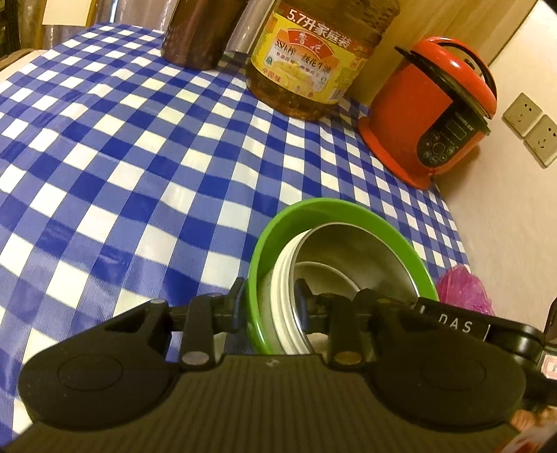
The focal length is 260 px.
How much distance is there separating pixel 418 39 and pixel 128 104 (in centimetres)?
58.4

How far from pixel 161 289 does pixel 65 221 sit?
10.0cm

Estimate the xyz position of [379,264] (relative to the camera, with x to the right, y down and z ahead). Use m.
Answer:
(0.083, 0.034, 0.185)

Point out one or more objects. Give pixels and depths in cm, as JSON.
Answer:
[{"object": "nested steel bowl", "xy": [366, 254], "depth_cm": 18.7}, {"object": "red rice cooker", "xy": [432, 115], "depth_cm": 33.9}, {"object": "large oil bottle", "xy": [313, 59], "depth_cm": 31.3}, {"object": "green bowl", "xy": [334, 213], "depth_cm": 18.5}, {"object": "brown jar", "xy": [198, 35], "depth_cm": 32.9}]

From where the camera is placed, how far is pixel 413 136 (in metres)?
0.380

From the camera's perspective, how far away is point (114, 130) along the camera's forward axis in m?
0.232

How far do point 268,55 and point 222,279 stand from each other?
1.064ft

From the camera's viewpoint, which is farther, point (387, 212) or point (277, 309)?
point (387, 212)

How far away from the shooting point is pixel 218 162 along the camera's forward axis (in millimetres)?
273

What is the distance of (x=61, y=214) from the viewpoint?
0.531ft

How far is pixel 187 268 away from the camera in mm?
194

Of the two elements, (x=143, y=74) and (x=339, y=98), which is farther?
(x=339, y=98)

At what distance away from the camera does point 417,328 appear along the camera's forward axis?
0.074 meters

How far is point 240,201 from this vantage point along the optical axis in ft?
0.834

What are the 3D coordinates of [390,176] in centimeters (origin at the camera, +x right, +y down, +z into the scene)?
(21.9, -8.1, 43.8)

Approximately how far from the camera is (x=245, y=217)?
9.69 inches

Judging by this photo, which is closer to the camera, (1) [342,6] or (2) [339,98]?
(1) [342,6]

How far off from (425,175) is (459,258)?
0.176m
